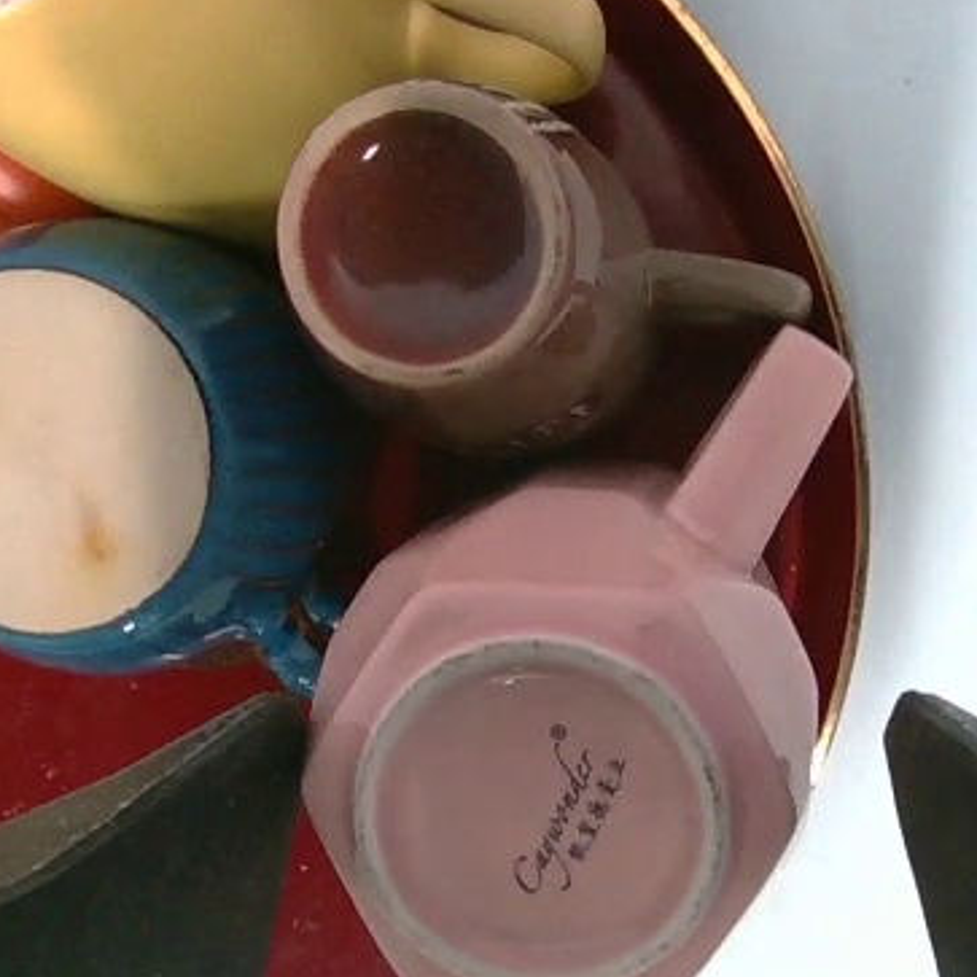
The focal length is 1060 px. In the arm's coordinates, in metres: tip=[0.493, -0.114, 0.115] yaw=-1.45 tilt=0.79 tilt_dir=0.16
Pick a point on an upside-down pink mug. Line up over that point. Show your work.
Upside-down pink mug: at (539, 822)
Going straight down, the gripper lands at: (595, 717)
Offset right in the image ≈ -0.005 m
Offset up in the image ≈ -0.008 m
Image right, in the arm's axes = (cos(yaw), sin(yaw)) = (cos(-1.45), sin(-1.45)) = (0.121, -0.993)
Image up, in the arm's axes = (-sin(yaw), cos(yaw)) = (0.993, 0.121)
Move = offset right · image right + offset up · image up = -0.005 · (0.121, -0.993) + (-0.008) · (0.993, 0.121) = (-0.009, 0.004) m
Target = tip + move = (0.493, -0.114) + (-0.009, 0.004) = (0.484, -0.110) m
Distance to move = √((-0.009)² + 0.004²) = 0.010 m
Lined up already (within 0.02 m)? 0.010 < 0.02, so yes
